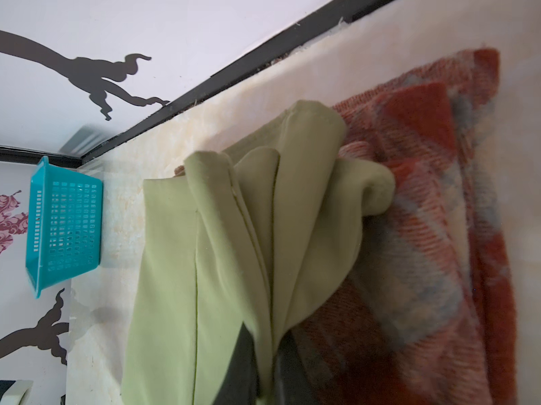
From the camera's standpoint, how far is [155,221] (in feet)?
0.559

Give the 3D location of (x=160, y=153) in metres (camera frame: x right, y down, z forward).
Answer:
(-0.169, -0.070, 0.341)

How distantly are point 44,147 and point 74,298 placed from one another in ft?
1.424

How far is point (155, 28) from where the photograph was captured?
23.3cm

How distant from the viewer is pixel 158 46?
0.257 m

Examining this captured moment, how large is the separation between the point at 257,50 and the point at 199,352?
26.1 cm

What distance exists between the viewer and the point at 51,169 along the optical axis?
436 millimetres

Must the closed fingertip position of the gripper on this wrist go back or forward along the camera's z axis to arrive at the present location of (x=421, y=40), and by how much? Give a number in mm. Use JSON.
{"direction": "forward", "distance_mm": 34}

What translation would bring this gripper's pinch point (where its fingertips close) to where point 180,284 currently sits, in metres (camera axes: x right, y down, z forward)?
(-0.055, 0.003, 0.053)

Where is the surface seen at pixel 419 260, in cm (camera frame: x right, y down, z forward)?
(5.6, 2.0, 8.8)

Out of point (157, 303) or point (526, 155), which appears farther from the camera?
point (157, 303)

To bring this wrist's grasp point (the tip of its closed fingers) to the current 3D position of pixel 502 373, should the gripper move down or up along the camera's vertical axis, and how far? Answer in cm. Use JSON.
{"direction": "down", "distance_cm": 1.8}

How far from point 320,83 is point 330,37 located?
0.031 meters

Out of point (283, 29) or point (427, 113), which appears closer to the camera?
point (427, 113)

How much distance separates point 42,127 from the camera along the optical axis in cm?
50.9

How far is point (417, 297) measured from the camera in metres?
0.090

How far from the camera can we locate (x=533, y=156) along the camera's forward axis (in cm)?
10.2

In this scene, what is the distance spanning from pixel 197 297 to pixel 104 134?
0.566m

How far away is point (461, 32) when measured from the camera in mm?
119

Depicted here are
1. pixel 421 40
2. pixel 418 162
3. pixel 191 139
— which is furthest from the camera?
pixel 191 139

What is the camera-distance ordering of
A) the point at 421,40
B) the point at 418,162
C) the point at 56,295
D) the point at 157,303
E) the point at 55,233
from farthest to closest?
the point at 56,295
the point at 55,233
the point at 157,303
the point at 421,40
the point at 418,162

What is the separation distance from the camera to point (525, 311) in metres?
0.103

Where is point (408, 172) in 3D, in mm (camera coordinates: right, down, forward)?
(52, -11, 88)

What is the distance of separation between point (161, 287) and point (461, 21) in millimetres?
236

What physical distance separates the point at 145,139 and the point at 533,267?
44.8 cm

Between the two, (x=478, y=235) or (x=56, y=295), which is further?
(x=56, y=295)

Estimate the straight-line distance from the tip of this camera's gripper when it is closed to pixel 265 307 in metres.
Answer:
0.024
